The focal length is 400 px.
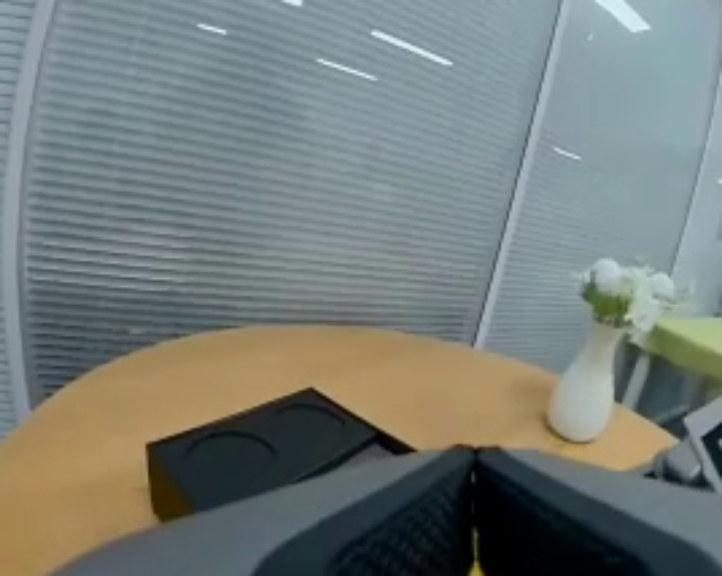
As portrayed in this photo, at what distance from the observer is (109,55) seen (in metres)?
0.622

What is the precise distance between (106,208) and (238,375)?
15.70 inches

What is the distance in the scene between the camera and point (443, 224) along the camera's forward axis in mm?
973

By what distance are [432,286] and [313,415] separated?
63.8 cm

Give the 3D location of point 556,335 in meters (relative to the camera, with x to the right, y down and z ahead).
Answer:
(0.652, 0.170, 1.266)

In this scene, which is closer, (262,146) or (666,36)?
(262,146)

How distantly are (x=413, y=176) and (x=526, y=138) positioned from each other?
13.95 inches

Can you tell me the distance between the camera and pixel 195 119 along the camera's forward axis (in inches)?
28.15

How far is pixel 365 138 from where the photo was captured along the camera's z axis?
0.836m

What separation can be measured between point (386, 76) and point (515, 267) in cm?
63.2

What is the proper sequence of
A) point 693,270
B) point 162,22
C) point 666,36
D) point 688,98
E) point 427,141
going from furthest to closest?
point 693,270
point 688,98
point 666,36
point 427,141
point 162,22

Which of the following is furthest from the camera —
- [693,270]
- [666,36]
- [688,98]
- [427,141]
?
[693,270]

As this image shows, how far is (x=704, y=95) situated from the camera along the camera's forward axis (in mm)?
1223

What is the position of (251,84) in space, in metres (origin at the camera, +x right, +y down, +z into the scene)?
(-0.218, -0.377, 0.724)

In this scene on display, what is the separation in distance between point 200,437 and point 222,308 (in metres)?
0.504

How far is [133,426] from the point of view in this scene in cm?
47.7

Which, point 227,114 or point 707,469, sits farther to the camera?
point 227,114

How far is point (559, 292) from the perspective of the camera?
1.206 meters

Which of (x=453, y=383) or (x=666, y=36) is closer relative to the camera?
(x=453, y=383)

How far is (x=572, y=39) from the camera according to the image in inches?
35.74

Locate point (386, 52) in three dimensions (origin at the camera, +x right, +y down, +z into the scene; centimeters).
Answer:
(3.7, -49.7, 78.2)

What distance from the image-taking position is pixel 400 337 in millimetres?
914

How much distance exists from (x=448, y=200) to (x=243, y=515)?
3.099ft
